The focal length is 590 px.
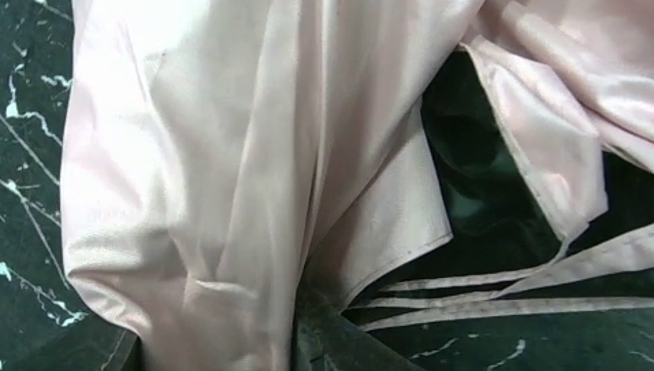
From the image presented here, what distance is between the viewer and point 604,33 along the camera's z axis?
0.411 feet

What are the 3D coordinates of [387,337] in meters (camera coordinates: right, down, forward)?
(0.015, 0.038, 0.152)

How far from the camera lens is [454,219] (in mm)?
135

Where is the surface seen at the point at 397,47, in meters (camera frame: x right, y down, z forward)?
(0.013, -0.026, 0.116)

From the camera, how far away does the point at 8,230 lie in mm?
196

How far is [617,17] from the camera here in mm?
124

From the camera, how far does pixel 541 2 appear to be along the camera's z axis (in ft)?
0.42

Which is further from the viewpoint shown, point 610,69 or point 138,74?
point 610,69

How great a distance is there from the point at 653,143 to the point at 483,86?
32 millimetres

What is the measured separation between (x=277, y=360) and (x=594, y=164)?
0.07 metres

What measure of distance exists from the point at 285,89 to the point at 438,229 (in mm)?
49

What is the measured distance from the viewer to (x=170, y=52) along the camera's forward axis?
0.10m

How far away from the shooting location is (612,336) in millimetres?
140

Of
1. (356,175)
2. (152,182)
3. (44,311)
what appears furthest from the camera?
(44,311)

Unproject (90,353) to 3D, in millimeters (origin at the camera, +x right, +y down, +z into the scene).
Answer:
(-36, 26, 86)

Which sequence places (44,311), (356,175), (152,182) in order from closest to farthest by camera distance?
(152,182) < (356,175) < (44,311)

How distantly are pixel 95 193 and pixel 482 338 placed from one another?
0.10 metres

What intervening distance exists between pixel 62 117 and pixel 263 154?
117mm

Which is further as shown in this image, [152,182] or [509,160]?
[509,160]

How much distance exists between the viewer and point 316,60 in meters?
0.10

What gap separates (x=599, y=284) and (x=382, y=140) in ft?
0.20

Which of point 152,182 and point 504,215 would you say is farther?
point 504,215

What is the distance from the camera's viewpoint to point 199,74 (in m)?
0.10
